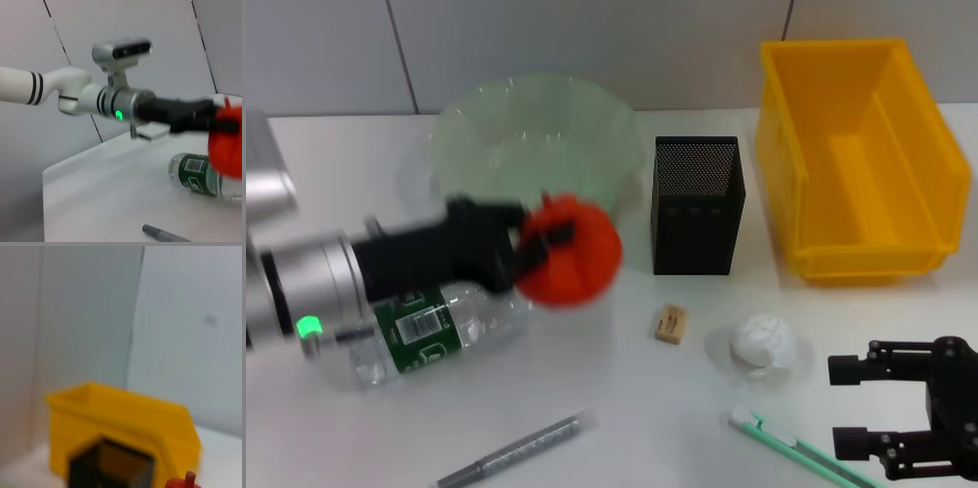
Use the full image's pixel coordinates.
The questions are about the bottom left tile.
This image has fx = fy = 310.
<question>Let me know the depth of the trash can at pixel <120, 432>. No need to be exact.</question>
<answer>Around 41 cm.</answer>
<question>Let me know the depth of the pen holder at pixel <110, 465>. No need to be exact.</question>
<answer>Around 36 cm.</answer>
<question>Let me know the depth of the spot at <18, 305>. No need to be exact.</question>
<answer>Around 44 cm.</answer>
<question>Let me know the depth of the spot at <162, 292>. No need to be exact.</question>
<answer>Around 82 cm.</answer>
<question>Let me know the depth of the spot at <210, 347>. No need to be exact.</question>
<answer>Around 79 cm.</answer>
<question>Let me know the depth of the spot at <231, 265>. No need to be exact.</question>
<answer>Around 75 cm.</answer>
